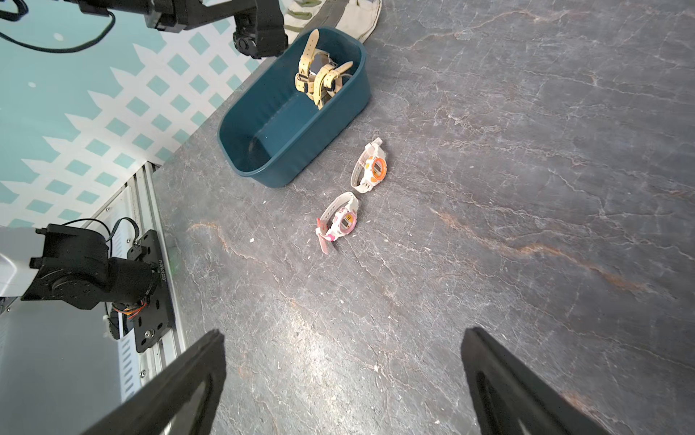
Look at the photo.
Q: tool tip to the orange-faced watch seen at (372, 167), distance please
[A] 52.2 cm
[B] 23.3 cm
[C] 15.6 cm
[D] 34.9 cm
A: [B] 23.3 cm
